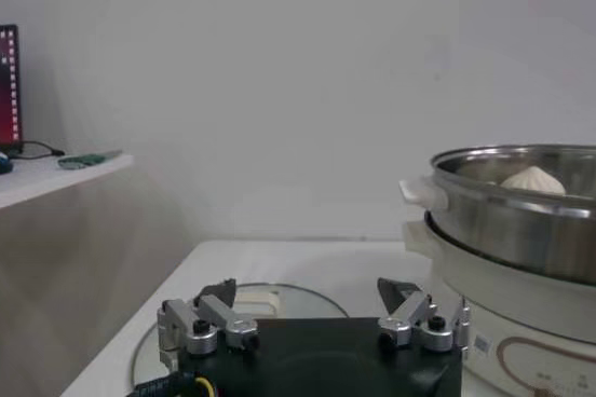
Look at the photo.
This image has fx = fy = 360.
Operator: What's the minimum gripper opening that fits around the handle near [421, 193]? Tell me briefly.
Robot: About 4.6 centimeters, judging by the image.
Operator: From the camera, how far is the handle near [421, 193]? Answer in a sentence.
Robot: It's roughly 38.5 centimeters from the lens.
